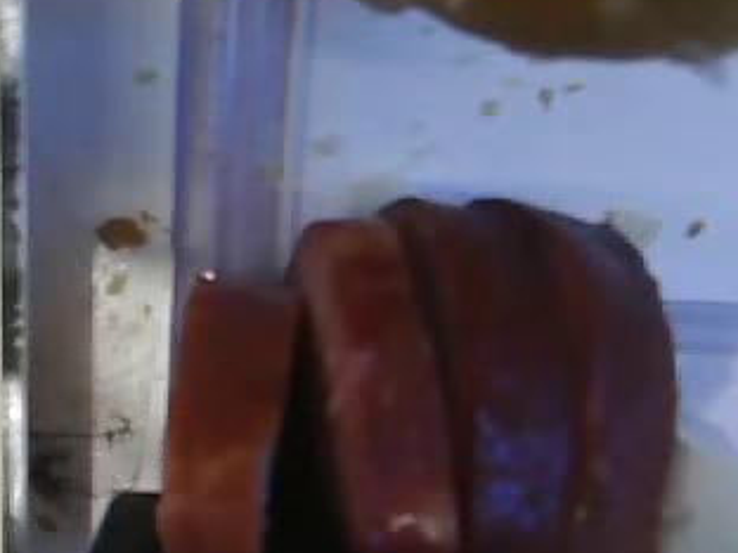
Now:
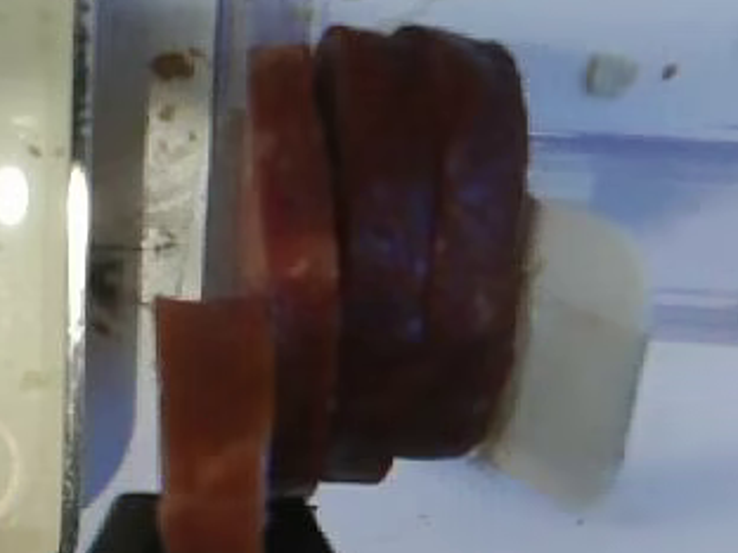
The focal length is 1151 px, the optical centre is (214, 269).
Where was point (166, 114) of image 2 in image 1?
[116, 287]
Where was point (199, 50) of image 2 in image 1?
[153, 215]
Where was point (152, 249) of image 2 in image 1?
[104, 435]
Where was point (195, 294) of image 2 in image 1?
[156, 483]
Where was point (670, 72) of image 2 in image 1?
[696, 228]
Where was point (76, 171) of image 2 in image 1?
[10, 386]
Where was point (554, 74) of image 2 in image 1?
hidden
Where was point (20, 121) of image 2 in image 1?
out of view
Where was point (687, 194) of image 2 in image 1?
[715, 363]
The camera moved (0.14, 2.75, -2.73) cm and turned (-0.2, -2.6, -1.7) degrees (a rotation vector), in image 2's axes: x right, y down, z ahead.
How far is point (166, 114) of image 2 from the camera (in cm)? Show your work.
Same point in image 1: (116, 287)
Lens distortion: small
Without the rotation = (116, 287) rotated by (0.2, 2.6, 1.7) degrees = (168, 281)
Disparity in y = 281 - 114 = 167 px
Pixels from centre = 281 - 269 = 12 px
Depth = (focal length * move down - pixels from centre * move ahead) / disparity = (1151 * 2.75 - 12 * (-2.73)) / 167 = (3165.25 - (-32.76)) / 167 = 3198.01 / 167 = 19.1 cm
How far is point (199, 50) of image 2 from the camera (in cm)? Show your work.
Same point in image 1: (153, 215)
Lens distortion: small
Without the rotation = (153, 215) rotated by (0.2, 2.6, 1.7) degrees = (207, 210)
Disparity in y = 210 - 50 = 160 px
Pixels from centre = 210 - 269 = -59 px
Depth = (focal length * move down - pixels from centre * move ahead) / disparity = (1151 * 2.75 - (-59) * (-2.73)) / 160 = (3165.25 - 161.07) / 160 = 3004.18 / 160 = 18.8 cm
